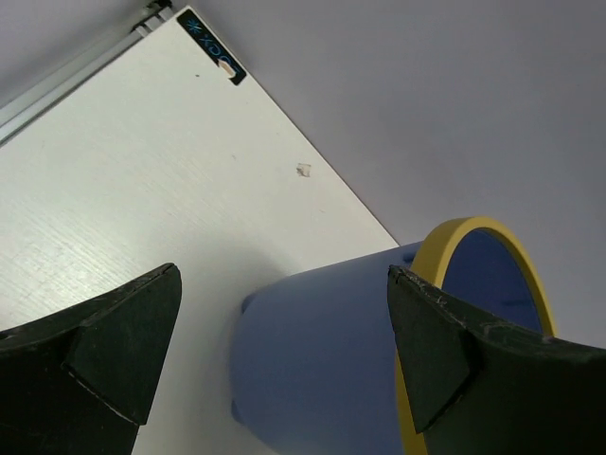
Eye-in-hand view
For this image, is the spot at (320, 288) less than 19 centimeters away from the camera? No.
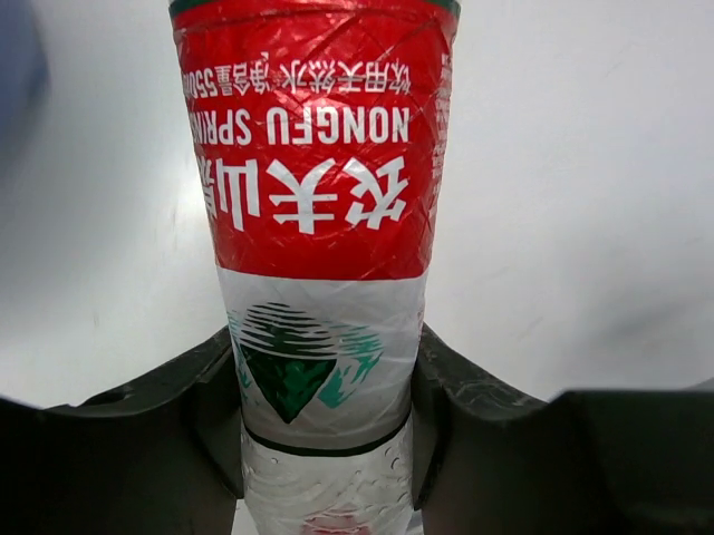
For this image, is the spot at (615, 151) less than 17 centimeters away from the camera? No.
